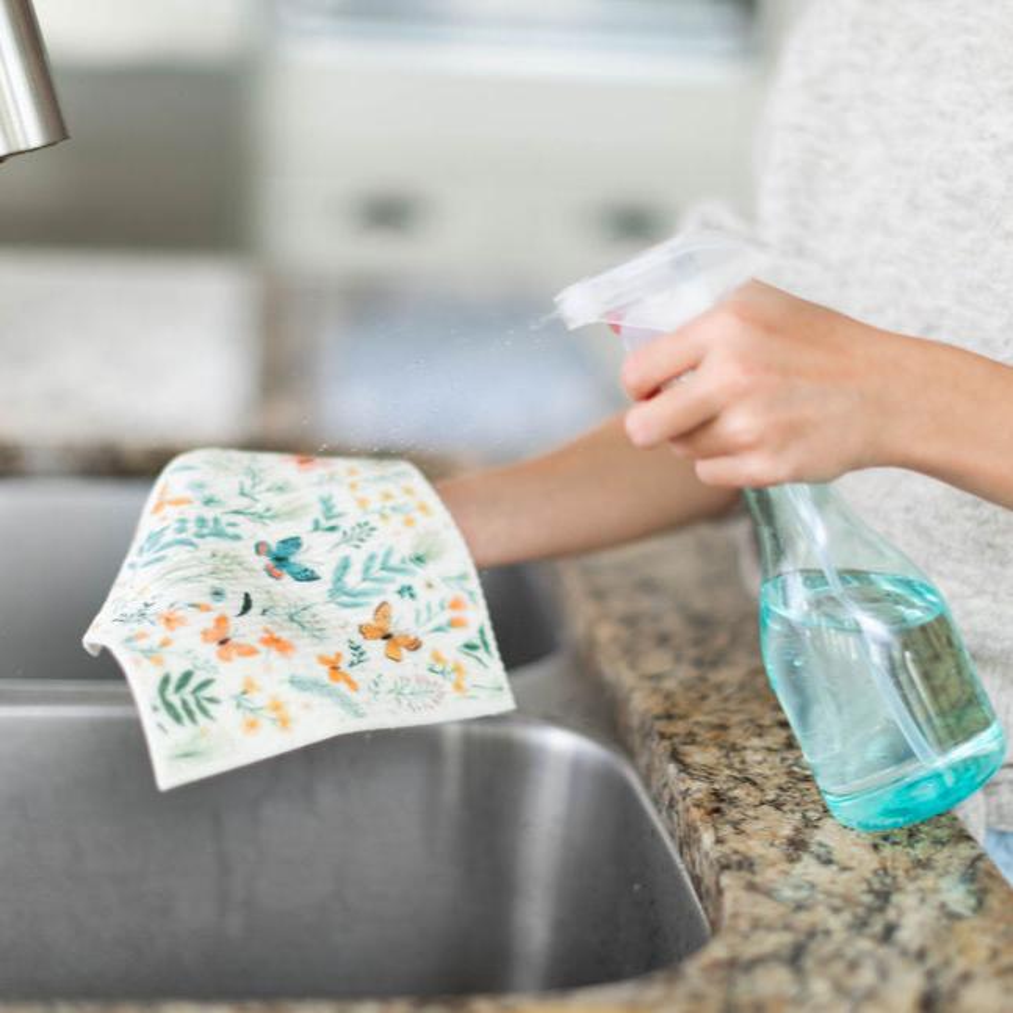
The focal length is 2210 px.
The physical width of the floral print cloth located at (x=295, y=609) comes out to 17.0 centimeters.
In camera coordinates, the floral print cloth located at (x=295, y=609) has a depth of 95.5 centimeters.
